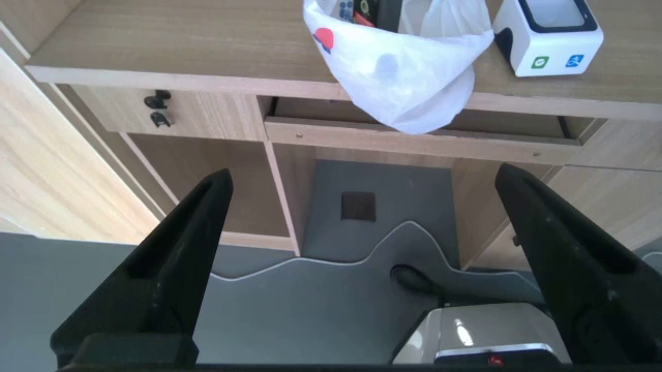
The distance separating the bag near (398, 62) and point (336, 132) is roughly 8.0 in.
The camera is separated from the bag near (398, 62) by 15.2 in.
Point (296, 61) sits 19.4 in from the camera.
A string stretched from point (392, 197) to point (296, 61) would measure 30.9 in.
